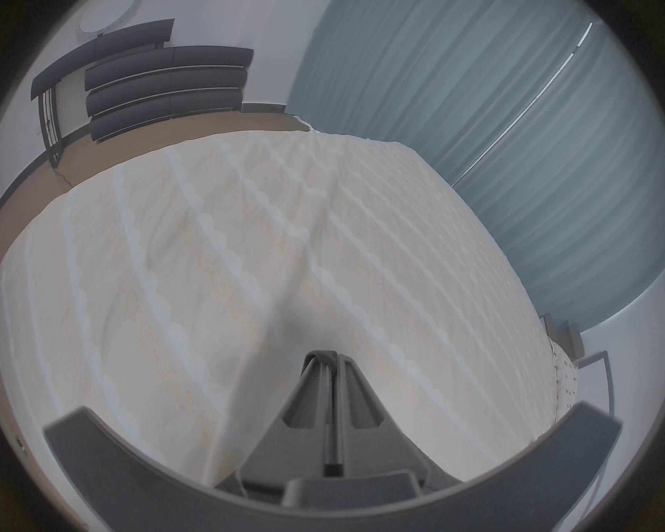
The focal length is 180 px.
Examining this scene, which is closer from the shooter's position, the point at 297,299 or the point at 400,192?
the point at 297,299

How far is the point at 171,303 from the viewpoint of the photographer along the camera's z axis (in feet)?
0.36

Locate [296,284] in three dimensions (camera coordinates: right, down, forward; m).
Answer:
(-0.033, 0.018, 0.166)

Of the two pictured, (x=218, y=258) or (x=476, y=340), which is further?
(x=476, y=340)

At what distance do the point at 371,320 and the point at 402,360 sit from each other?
2.28 inches

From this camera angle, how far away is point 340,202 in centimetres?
26.1

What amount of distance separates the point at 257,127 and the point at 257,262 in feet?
4.74

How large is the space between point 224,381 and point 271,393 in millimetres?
36

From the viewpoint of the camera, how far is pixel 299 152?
28.6 centimetres

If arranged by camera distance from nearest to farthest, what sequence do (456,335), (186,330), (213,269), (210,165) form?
(186,330) → (213,269) → (210,165) → (456,335)

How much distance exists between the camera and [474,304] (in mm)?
299

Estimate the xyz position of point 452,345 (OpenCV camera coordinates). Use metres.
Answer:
(0.176, 0.116, 0.216)

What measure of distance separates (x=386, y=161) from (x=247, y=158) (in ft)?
1.35

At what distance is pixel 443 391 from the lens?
0.17m

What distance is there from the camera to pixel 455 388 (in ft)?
0.59

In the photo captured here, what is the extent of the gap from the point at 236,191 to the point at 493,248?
0.93 meters

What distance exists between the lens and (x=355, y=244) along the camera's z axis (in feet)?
0.75

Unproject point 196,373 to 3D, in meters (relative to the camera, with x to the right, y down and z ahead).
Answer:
(-0.097, 0.078, 0.098)

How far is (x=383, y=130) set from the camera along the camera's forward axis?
1.07 m

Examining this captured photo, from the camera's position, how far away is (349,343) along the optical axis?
159mm

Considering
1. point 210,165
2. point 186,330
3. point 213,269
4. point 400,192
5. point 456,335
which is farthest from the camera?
point 400,192

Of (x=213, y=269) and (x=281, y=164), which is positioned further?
(x=281, y=164)

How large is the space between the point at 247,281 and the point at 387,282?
6.32 inches
